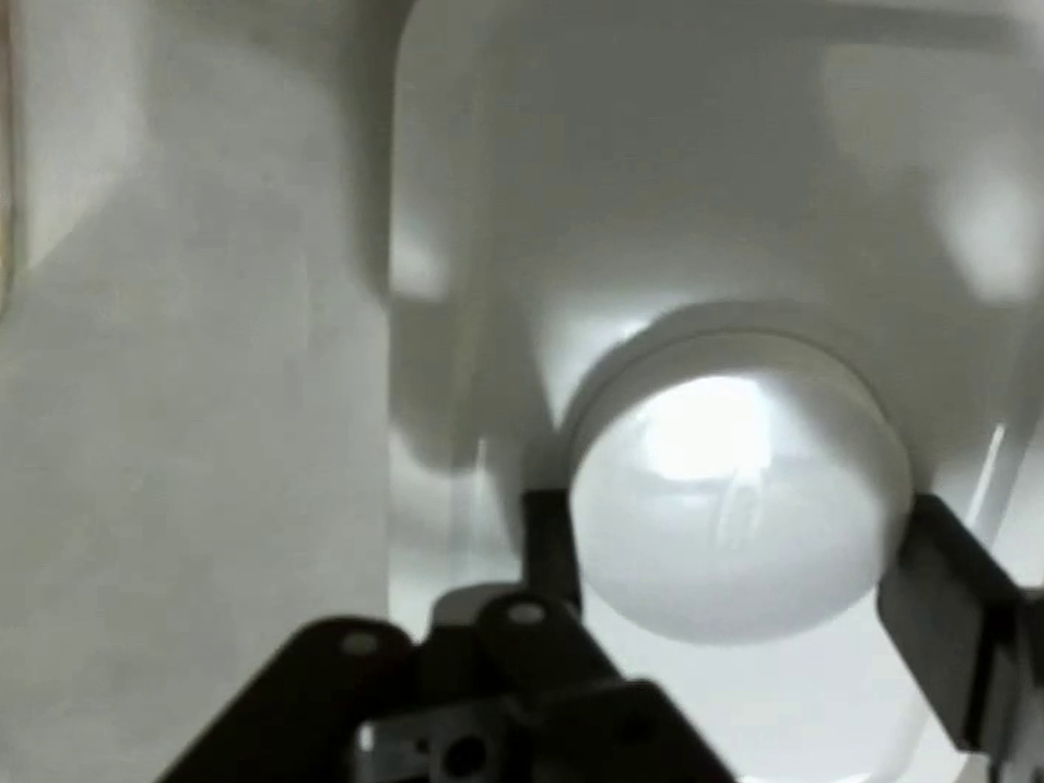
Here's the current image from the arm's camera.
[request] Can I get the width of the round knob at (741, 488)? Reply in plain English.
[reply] My estimate is 1.9 inches.
